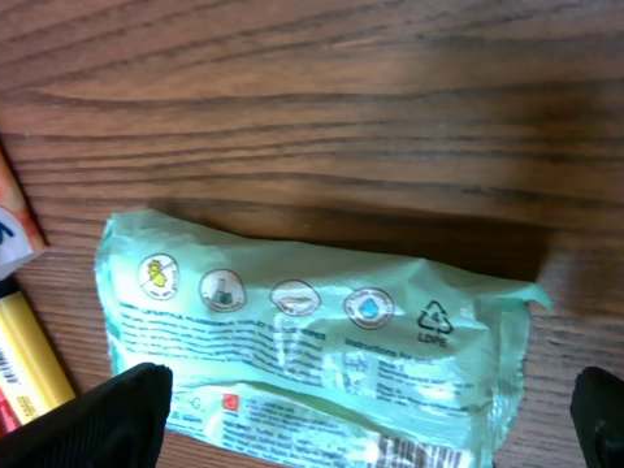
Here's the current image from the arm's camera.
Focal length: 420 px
Looking from the camera, on which side of the orange snack packet at (3, 241) would you find the teal packet at (341, 351), right or left?
Answer: right
To crop this photo so the orange snack packet at (3, 241) is cut out but the teal packet at (341, 351) stays in, which side should be trimmed: right or left?
Answer: left
